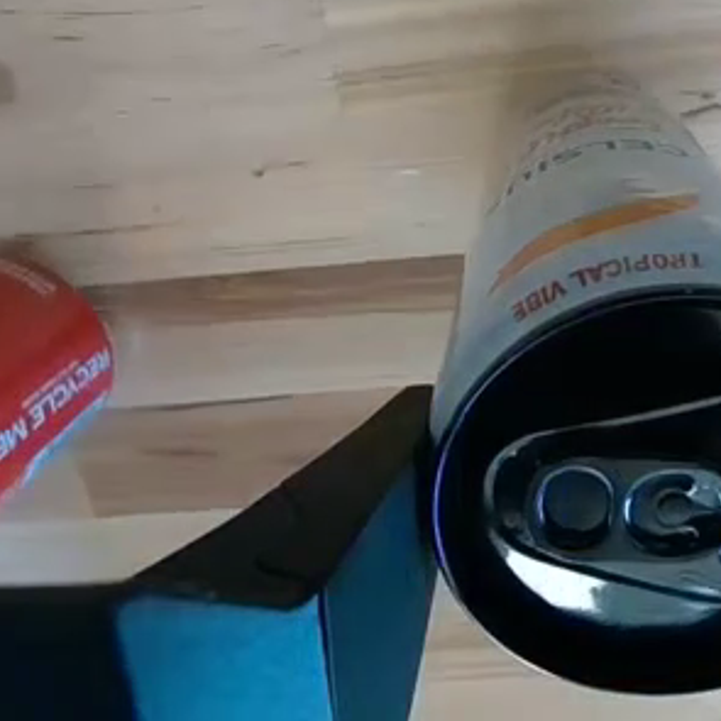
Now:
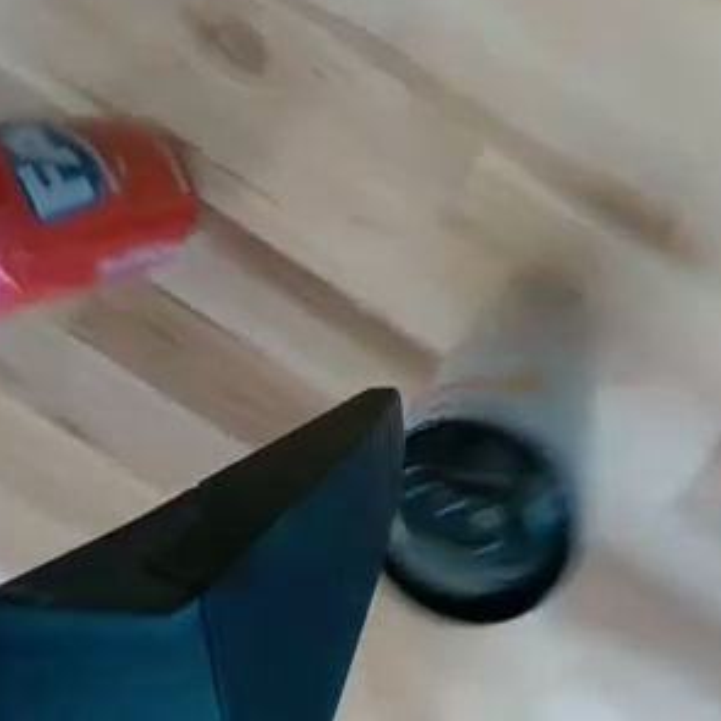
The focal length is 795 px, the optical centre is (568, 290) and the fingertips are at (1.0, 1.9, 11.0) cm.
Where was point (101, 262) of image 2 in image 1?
out of view
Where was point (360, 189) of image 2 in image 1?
[231, 134]
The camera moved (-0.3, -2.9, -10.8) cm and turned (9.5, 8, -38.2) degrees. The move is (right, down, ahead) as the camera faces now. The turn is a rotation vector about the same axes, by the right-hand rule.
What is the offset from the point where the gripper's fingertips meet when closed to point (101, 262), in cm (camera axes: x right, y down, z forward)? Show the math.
Match in image 1: out of view, so can't triangulate
Estimated depth ≈ 27.8 cm
Right of the camera ≈ -16.5 cm
Down from the camera ≈ -1.0 cm
From the fingertips = (right, down, depth) - fingertips = (-16.5, -1.0, 27.8) - (1.0, 1.9, 11.0) = (-17.5, -2.9, 16.8) cm
Would closing now pinch that exact spot? no
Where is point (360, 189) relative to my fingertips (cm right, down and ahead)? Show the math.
Match in image 1: (231, 134)
Lens distortion: small
With the camera's turn undone = (231, 134) rotated by (-9.5, -8, 38.2) degrees = (251, 41)
Disparity in y = 41 - 189 = -148 px
Pixels from centre = 41 - 290 = -249 px
Depth = (focal length * move down - pixels from centre * move ahead) / disparity = (795 * (-2.9) - (-249) * (-10.8)) / (-148) = (-2305.5 - 2689.2) / (-148) = -4994.7 / (-148) = 33.7 cm
Right of the camera = (x - centre x) * depth / focal length = (360 - 568) * 33.7 / 795 = -8.8 cm
Down from the camera = (y - centre y) * depth / focal length = (189 - 290) * 33.7 / 795 = -4.3 cm
From the fingertips = (right, down, depth) - fingertips = (-8.8, -4.3, 33.7) - (1.0, 1.9, 11.0) = (-9.8, -6.2, 22.7) cm
Would closing now pinch that exact spot? no
